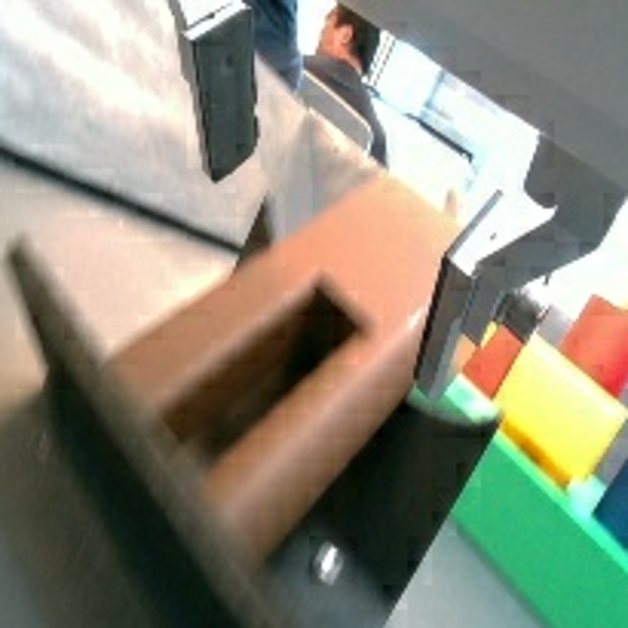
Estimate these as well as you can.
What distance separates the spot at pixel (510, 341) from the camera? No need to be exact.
40 cm from the camera.

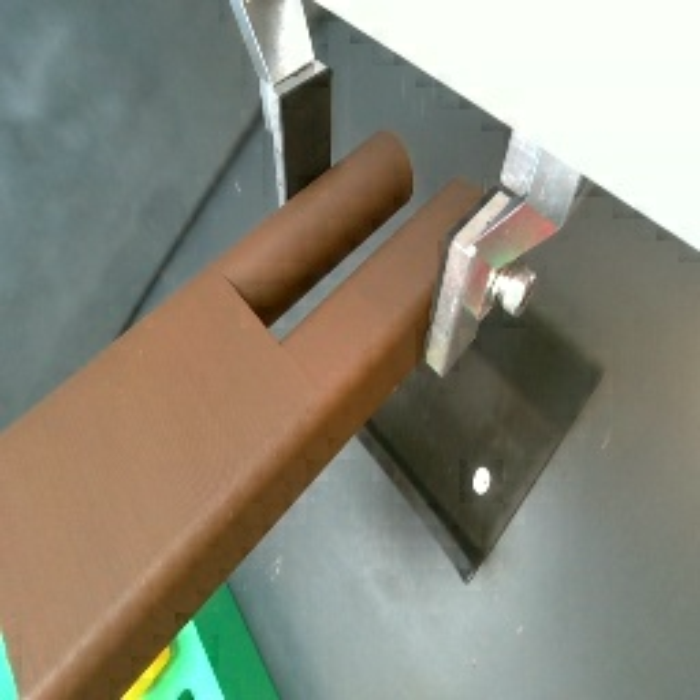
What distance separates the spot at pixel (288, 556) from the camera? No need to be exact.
31 cm from the camera.

